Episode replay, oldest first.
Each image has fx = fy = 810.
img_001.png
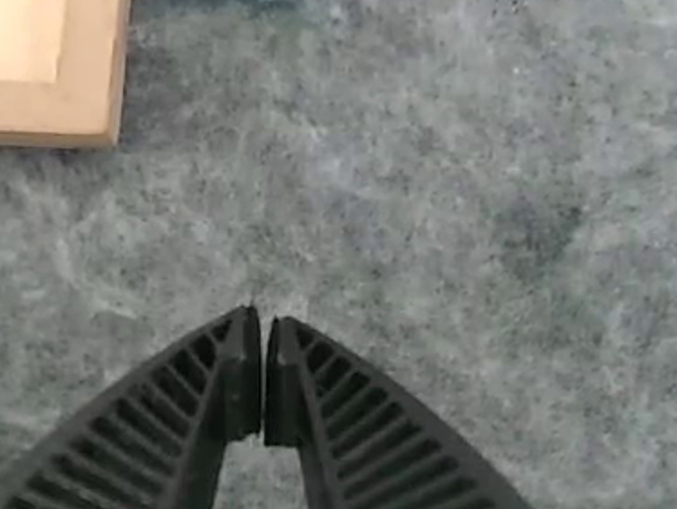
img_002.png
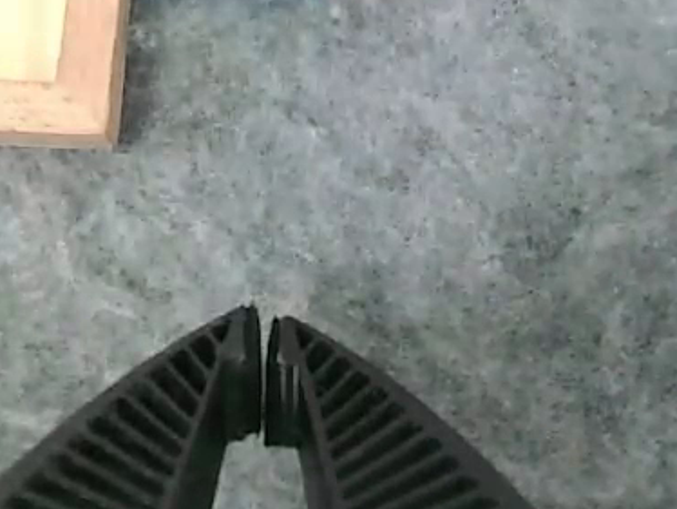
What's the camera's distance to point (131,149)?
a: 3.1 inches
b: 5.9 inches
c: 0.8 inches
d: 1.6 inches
b
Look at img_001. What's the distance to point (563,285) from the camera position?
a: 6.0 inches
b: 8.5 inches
a
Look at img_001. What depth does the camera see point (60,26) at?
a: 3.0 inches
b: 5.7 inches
b
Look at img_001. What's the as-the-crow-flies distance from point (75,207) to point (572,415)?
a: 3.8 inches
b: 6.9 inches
a
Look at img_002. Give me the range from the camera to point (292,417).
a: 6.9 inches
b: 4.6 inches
b
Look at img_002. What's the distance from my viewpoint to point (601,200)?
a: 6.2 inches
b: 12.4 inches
a
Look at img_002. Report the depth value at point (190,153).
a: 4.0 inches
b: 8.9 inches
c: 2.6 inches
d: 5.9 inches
d
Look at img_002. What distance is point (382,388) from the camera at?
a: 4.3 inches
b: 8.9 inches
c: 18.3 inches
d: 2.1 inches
a
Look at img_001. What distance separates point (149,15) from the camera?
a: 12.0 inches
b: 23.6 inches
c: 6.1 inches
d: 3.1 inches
c
